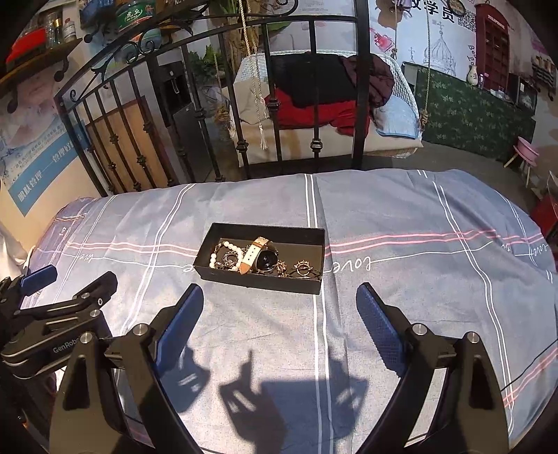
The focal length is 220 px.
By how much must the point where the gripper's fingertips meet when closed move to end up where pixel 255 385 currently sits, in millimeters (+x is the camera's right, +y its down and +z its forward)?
(-30, 162, 83)

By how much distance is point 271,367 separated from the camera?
22.9 centimetres

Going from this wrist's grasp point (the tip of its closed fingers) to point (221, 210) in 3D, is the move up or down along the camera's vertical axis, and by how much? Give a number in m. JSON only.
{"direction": "up", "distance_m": 0.068}

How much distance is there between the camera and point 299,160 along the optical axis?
1098 mm

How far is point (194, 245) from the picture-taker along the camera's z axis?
15.11 inches

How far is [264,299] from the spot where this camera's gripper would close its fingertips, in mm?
190

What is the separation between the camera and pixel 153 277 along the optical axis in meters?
0.339

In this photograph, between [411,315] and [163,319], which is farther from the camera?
[411,315]

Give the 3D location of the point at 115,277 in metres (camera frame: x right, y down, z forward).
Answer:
(-0.134, 0.042, 0.135)

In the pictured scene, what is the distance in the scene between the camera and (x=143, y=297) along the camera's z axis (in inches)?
12.22

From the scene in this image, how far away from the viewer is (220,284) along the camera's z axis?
1.076ft

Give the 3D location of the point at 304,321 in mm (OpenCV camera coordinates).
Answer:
(36, 131, 271)

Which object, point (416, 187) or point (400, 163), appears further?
point (400, 163)

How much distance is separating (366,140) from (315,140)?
21.49 inches

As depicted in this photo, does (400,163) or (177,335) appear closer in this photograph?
(177,335)

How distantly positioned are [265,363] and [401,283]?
223mm

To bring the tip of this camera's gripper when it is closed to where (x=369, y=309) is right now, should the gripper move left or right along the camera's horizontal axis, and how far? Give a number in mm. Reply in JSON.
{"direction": "right", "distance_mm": 45}

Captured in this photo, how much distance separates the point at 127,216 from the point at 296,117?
905 millimetres

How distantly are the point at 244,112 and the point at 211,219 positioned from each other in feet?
3.194

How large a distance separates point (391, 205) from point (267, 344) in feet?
1.106

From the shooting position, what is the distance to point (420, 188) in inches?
15.85

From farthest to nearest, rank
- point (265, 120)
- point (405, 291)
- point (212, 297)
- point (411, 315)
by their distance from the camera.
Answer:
point (265, 120) → point (212, 297) → point (405, 291) → point (411, 315)

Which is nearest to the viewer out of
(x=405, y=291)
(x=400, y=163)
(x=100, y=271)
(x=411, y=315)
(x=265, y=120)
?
(x=411, y=315)

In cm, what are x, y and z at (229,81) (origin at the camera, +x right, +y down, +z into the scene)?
(-12.9, -38.1, 46.6)

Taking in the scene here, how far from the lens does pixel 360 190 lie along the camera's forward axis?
1.387 ft

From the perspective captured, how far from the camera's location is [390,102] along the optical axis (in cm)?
97.2

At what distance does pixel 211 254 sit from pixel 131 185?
77.0 cm
